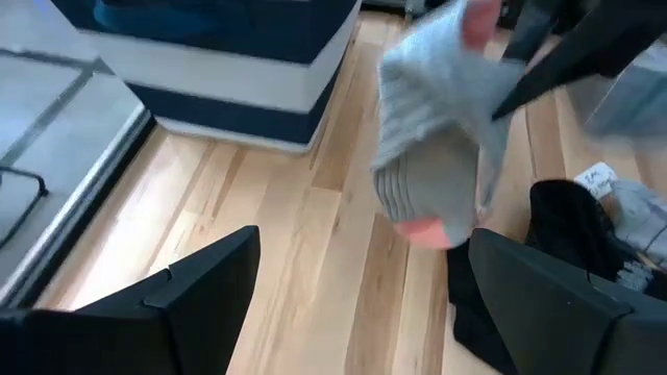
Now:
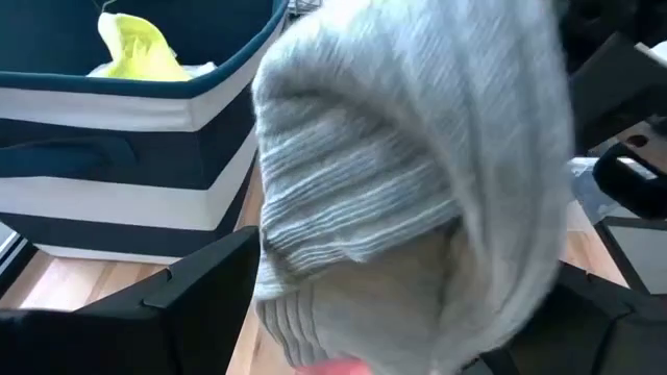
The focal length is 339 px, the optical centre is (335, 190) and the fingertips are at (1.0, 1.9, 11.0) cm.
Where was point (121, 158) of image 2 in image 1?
[237, 24]
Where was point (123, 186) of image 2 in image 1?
[233, 57]
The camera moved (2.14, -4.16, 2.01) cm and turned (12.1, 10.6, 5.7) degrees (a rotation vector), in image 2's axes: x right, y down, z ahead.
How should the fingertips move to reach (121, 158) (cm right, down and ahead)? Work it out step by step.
Same point in image 1: (237, 24)
Lens distortion: small
With the camera's turn undone = (237, 24) rotated by (-12.1, -10.6, -5.7) degrees = (162, 110)
Disparity in y = 110 - 158 = -48 px
Pixels from centre = 110 - 190 = -80 px
Depth = (focal length * move down - pixels from centre * move ahead) / disparity = (339 * (-4.16) - (-80) * 2.01) / (-48) = (-1410.24 - (-160.8)) / (-48) = -1249.44 / (-48) = 26.0 cm
Right of the camera: about -16.7 cm
Down from the camera: about -2.5 cm
Offset = (right, down, depth) - fingertips = (-16.7, -2.5, 26.0) - (1.0, 1.9, 11.0) = (-17.7, -4.4, 15.0) cm
Between the fingers? no
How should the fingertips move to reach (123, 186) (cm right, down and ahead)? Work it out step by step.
Same point in image 1: (233, 57)
Lens distortion: small
With the camera's turn undone = (233, 57) rotated by (-12.1, -10.6, -5.7) degrees = (158, 141)
Disparity in y = 141 - 186 = -45 px
Pixels from centre = 141 - 190 = -49 px
Depth = (focal length * move down - pixels from centre * move ahead) / disparity = (339 * (-4.16) - (-49) * 2.01) / (-45) = (-1410.24 - (-98.49)) / (-45) = -1311.75 / (-45) = 29.1 cm
Right of the camera: about -18.5 cm
Down from the camera: about -0.3 cm
Offset = (right, down, depth) - fingertips = (-18.5, -0.3, 29.1) - (1.0, 1.9, 11.0) = (-19.5, -2.2, 18.1) cm
Between the fingers? no
